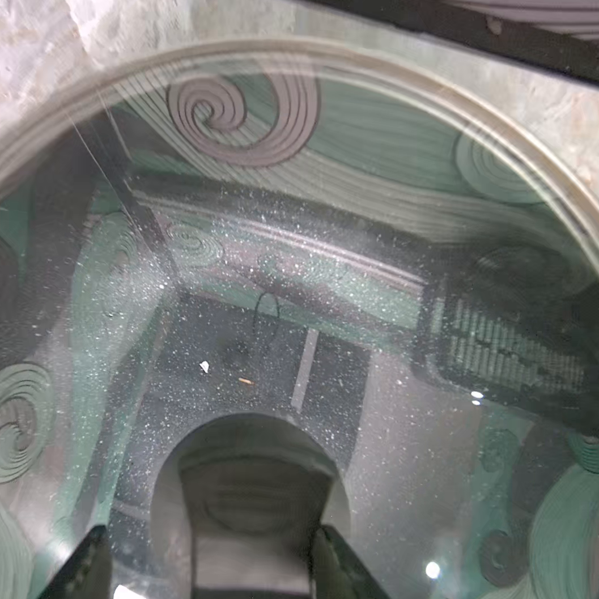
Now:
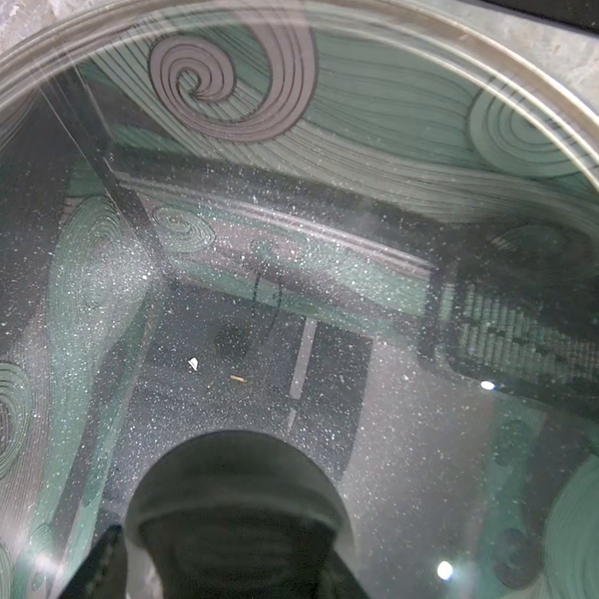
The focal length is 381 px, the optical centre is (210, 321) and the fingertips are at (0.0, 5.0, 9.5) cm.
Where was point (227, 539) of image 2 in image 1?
[243, 486]
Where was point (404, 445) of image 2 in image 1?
[398, 444]
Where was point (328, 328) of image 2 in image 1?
[328, 336]
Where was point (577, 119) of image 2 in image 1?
[539, 159]
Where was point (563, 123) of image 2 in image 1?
[528, 161]
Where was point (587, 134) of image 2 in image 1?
[548, 171]
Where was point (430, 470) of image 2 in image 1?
[422, 468]
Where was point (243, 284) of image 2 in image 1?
[251, 295]
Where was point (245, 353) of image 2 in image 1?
[252, 357]
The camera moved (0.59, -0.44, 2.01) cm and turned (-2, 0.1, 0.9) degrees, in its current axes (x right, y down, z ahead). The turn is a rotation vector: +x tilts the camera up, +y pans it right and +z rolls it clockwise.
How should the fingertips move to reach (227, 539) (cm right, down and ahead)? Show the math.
Same point in image 1: (243, 486)
Lens distortion: small
Without the rotation = (243, 486) rotated by (2, -0.1, -0.9) degrees = (244, 470)
Disparity in y = 470 − 539 = -69 px
Pixels from centre = 470 − 321 = 149 px
Depth = (focal length × move down − pixels from centre × move ahead) ÷ disparity = (381 × (-0.44) − 149 × 2.01) ÷ (-69) = (-167.64 − 299.49) ÷ (-69) = -467.13 ÷ (-69) = 6.8 cm
Right of the camera ≈ 0.3 cm
Down from the camera ≈ 3.6 cm
Offset = (right, down, depth) − fingertips = (0.3, 3.6, 6.8) − (0.0, 5.0, 9.5) = (0.3, -1.4, -2.7) cm
Between the fingers? no
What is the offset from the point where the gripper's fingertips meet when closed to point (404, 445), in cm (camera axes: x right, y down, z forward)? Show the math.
Same point in image 1: (398, 444)
Lens distortion: small
Without the rotation = (398, 444) rotated by (2, -0.1, -0.9) degrees = (397, 426)
Disparity in y = 426 − 445 = -19 px
Pixels from centre = 426 − 321 = 105 px
Depth = (focal length × move down − pixels from centre × move ahead) ÷ disparity = (381 × (-0.44) − 105 × 2.01) ÷ (-19) = (-167.64 − 211.05) ÷ (-19) = -378.69 ÷ (-19) = 19.9 cm
Right of the camera ≈ 10.2 cm
Down from the camera ≈ 6.0 cm
Offset = (right, down, depth) − fingertips = (10.2, 6.0, 19.9) − (0.0, 5.0, 9.5) = (10.2, 1.0, 10.4) cm
Between the fingers? no
